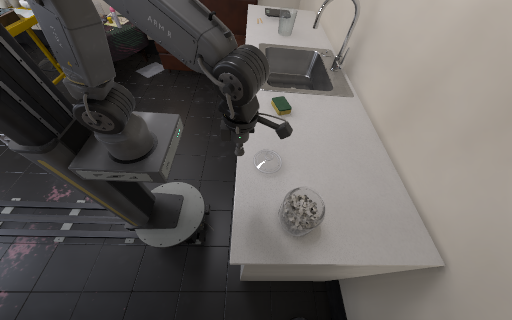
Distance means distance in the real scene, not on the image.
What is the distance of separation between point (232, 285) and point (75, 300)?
0.93m

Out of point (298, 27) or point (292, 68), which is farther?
point (298, 27)

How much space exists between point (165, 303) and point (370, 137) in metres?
1.48

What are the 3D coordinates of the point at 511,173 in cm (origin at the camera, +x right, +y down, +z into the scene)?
(57.7, 3.1, 42.0)

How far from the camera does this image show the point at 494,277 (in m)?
0.44

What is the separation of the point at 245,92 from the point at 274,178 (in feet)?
1.40

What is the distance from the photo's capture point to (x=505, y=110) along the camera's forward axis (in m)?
0.43

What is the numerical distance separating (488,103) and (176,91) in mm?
2542

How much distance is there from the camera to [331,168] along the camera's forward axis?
70.5cm

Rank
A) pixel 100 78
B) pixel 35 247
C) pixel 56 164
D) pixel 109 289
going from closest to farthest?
pixel 100 78 → pixel 56 164 → pixel 109 289 → pixel 35 247

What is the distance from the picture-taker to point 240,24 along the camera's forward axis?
93.89 inches

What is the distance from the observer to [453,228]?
0.53 metres

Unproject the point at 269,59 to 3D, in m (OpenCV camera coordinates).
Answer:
(0.095, -0.708, 1.310)

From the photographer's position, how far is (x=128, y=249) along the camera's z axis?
1287 millimetres

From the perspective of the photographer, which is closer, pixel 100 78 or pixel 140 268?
pixel 100 78

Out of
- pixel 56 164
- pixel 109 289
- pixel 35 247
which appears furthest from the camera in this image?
pixel 35 247

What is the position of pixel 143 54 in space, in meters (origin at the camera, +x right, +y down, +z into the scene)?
(-1.548, -1.452, 2.561)

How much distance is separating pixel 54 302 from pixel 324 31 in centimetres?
259.6

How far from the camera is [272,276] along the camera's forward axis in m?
0.90

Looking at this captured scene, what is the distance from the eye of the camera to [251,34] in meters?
1.34

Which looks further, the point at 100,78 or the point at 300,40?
the point at 300,40

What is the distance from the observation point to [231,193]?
1594 millimetres

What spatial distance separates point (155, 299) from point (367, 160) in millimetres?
1423
